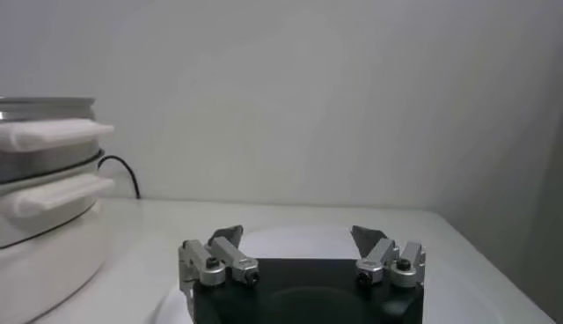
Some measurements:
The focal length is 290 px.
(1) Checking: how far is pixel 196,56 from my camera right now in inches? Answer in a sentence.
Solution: From the look of it, pixel 196,56 is 21.7 inches from the camera.
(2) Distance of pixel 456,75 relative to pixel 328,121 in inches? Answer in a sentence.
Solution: Measured in 3D, the distance from pixel 328,121 to pixel 456,75 is 9.5 inches.
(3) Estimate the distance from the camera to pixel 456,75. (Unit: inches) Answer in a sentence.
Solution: The depth of pixel 456,75 is 20.3 inches.
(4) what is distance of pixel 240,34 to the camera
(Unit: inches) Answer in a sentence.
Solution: The camera depth at pixel 240,34 is 21.0 inches.
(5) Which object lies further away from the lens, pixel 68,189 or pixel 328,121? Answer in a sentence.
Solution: Between pixel 328,121 and pixel 68,189, the one that lies farther from the camera is pixel 328,121.
